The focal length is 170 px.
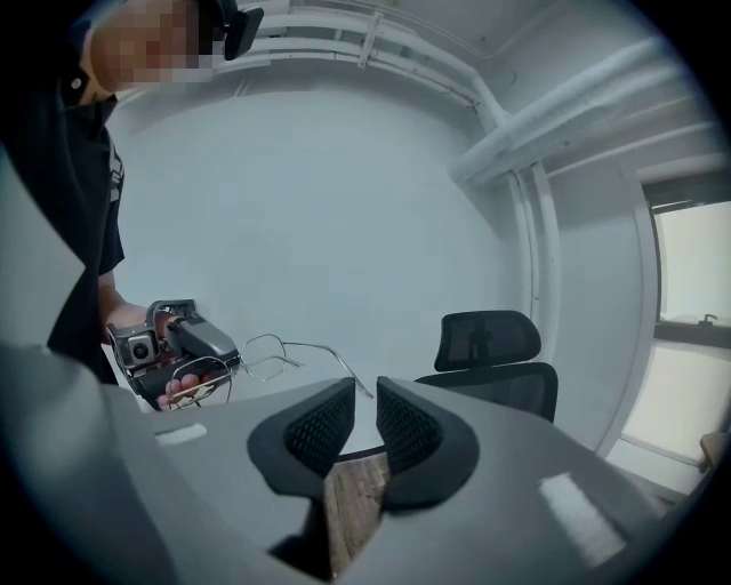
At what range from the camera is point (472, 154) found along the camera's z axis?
877 millimetres

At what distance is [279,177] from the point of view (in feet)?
2.62

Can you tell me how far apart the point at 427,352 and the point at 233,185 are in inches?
60.48

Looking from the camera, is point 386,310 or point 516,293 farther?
point 516,293

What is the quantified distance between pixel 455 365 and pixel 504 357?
182mm

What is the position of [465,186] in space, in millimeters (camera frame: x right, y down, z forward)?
(780, -796, 1096)

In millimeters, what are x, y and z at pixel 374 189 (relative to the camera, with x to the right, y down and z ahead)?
(59, -594, 925)

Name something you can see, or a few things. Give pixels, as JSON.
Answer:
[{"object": "glasses", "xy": [268, 349]}]

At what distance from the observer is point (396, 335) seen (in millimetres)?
978

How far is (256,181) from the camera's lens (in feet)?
2.52

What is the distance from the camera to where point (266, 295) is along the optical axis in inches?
31.55

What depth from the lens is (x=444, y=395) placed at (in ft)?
0.24

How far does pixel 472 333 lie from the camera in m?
0.46

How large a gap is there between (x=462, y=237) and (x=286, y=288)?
3.836ft

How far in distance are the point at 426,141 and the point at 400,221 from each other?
75.8 centimetres

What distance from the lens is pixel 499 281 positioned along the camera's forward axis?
3.876 ft

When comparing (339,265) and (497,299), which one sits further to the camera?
(497,299)
